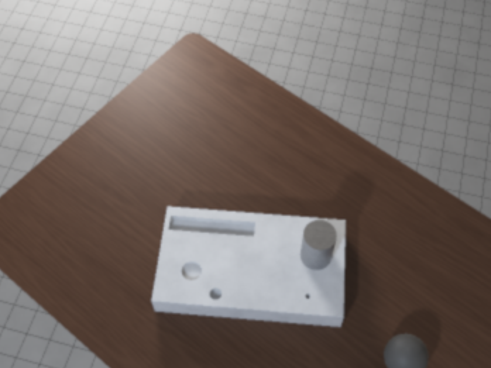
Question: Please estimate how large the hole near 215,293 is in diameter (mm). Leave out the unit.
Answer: 12

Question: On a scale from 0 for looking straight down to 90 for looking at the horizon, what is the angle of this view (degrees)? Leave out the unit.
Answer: 30

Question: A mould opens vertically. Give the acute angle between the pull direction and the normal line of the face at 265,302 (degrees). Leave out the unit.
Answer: 1

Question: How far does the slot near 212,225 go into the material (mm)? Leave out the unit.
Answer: 8

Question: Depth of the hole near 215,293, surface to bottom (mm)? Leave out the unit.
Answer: 7

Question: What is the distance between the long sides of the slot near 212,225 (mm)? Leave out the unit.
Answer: 17

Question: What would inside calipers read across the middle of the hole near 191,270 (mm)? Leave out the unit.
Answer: 20

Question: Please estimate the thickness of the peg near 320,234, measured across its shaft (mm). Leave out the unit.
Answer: 32

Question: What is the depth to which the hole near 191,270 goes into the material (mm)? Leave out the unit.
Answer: 5

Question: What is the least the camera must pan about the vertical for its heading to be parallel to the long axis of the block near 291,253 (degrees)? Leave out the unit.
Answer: 84

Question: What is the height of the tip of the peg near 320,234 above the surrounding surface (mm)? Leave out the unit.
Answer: 48

